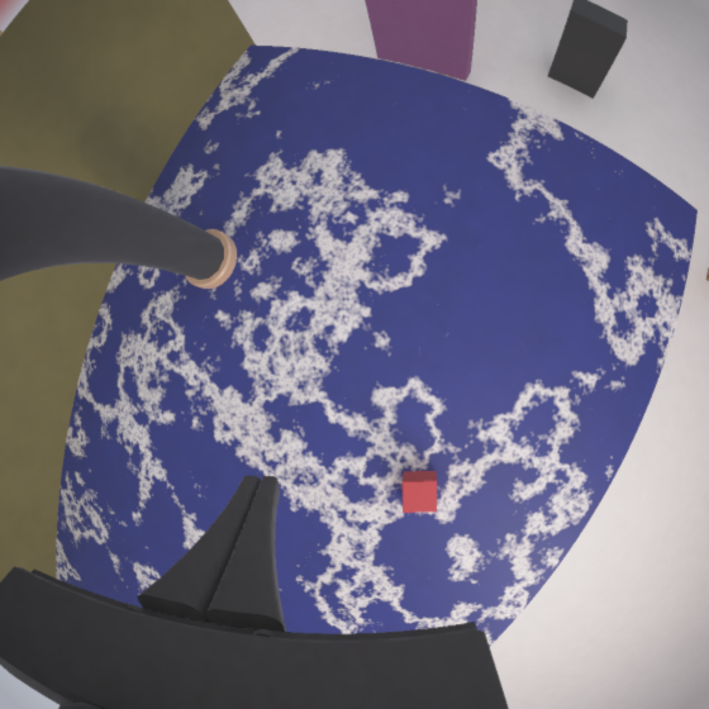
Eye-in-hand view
side offset from the fingertips to the block (centimetres; use signs: + is right)	11.8
fingertip proximity the spot at 479,304 or the spot at 214,508	spot at 479,304
finger-to-spot at 422,490 gap (centimetres)	30.6
forward TCP travel left to the block (centimetres)	22.2
